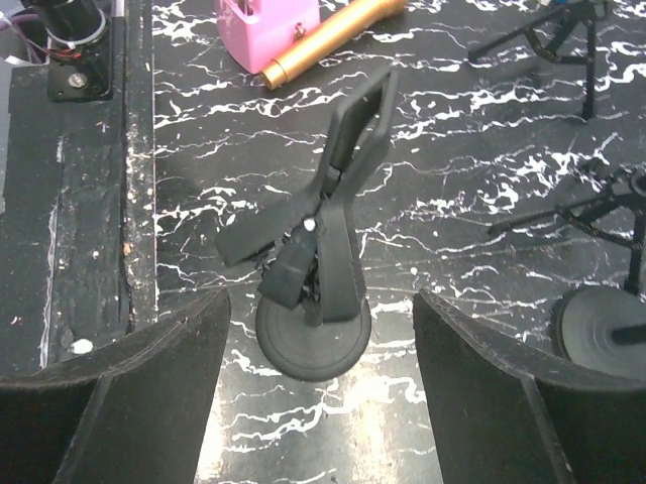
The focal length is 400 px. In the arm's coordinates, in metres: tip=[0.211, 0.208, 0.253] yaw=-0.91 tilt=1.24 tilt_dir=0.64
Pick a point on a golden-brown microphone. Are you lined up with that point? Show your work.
Golden-brown microphone: pixel (355, 17)
Going straight down, the gripper lands at: (319, 298)
Offset right in the image ≈ 0.051 m
Offset up in the image ≈ 0.393 m
Image right, in the arm's axes = (cos(yaw), sin(yaw)) = (cos(-0.91), sin(-0.91)) = (0.614, -0.790)
Image up, in the arm's axes = (-sin(yaw), cos(yaw)) = (0.790, 0.614)
Move = offset right · image right + offset up · image up = 0.051 · (0.614, -0.790) + 0.393 · (0.790, 0.614) = (0.342, 0.201) m
New position = tip + move = (0.211, 0.208) + (0.342, 0.201) = (0.553, 0.409) m
Distance to move = √(0.342² + 0.201²) = 0.397 m
Lined up (within 0.02 m)? 0.397 ≥ 0.02, so no
